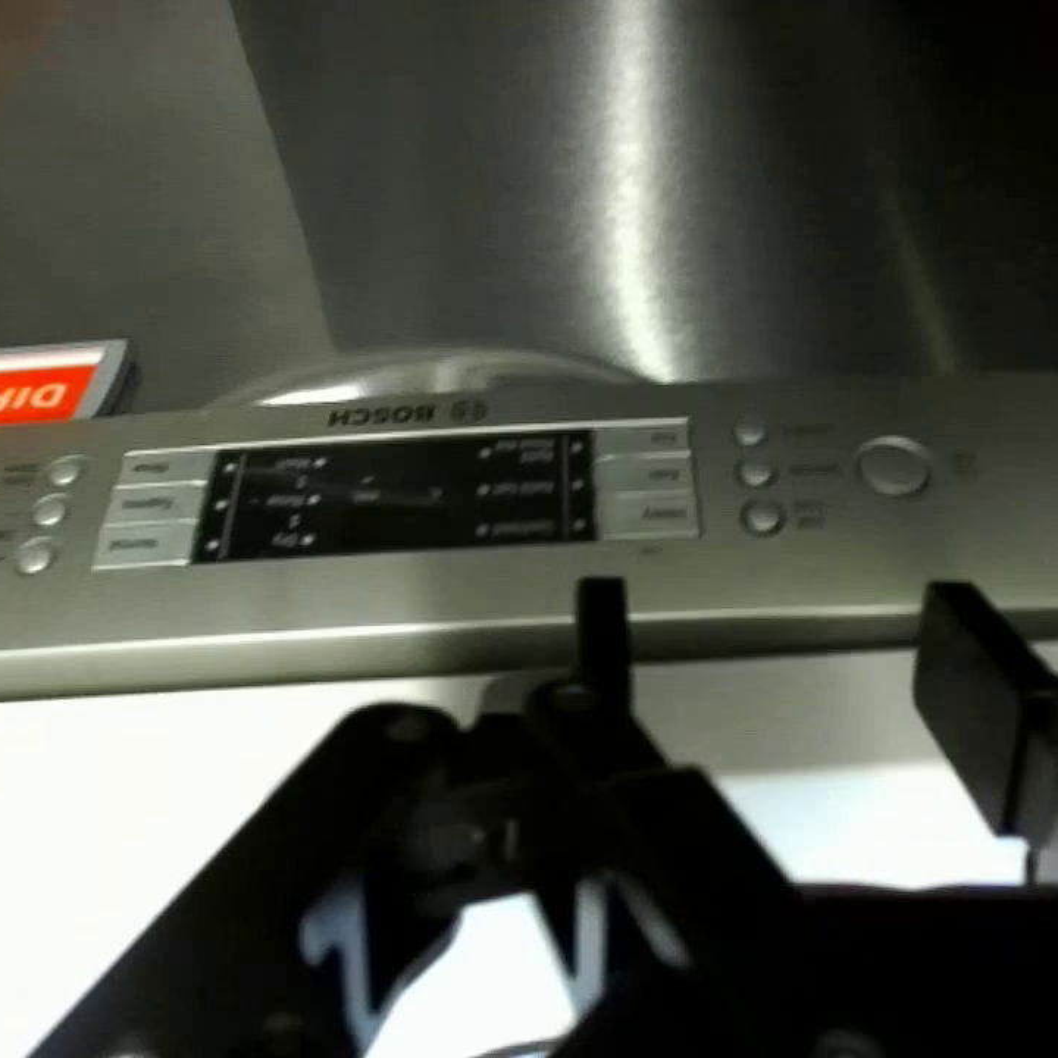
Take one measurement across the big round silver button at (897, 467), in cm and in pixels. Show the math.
True span ≈ 2.2 cm
Edges: (855, 467), (930, 467)
Span in pixels = 930 - 855 = 75 px
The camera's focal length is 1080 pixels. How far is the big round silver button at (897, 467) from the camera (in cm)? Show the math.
Distance from the camera = focal length * true span / span in pixels = 1080 * 2.2 / 75 = 31.7 cm
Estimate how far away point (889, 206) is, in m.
0.46
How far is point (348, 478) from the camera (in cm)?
33.3
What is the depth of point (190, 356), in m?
0.41
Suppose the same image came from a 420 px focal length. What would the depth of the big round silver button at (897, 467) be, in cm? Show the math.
Distance from the camera = focal length * true span / span in pixels = 420 * 2.2 / 75 = 12.3 cm
